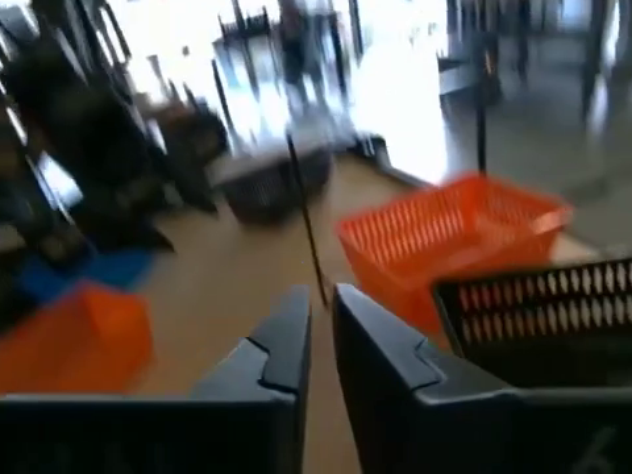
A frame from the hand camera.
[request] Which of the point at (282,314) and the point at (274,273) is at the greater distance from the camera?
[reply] The point at (274,273).
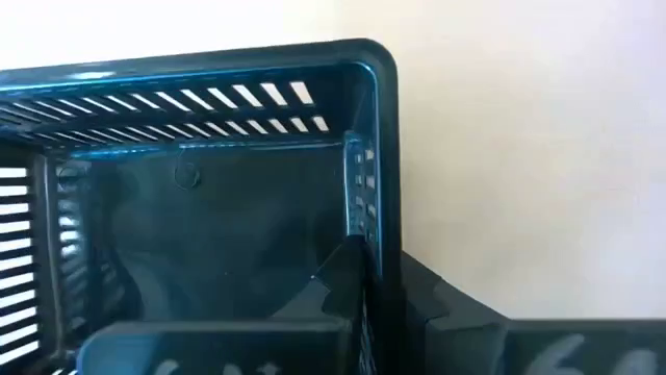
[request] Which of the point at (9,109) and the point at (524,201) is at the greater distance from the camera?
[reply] The point at (524,201).
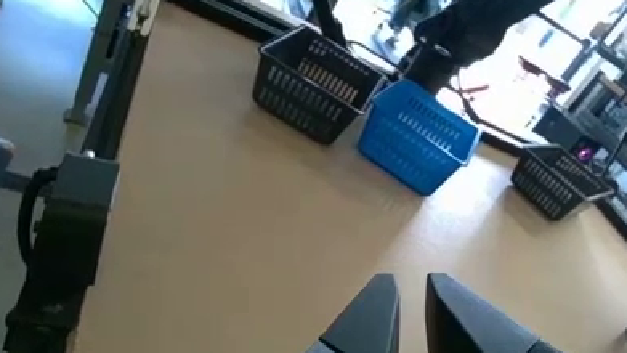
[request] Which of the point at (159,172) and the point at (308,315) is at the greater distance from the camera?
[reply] The point at (159,172).
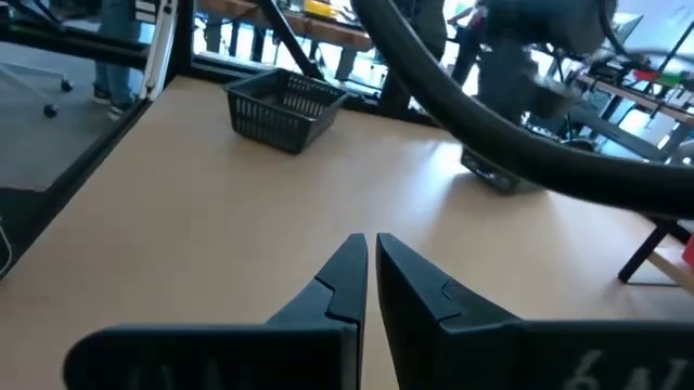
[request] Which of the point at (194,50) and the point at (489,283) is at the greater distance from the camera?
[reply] The point at (194,50).
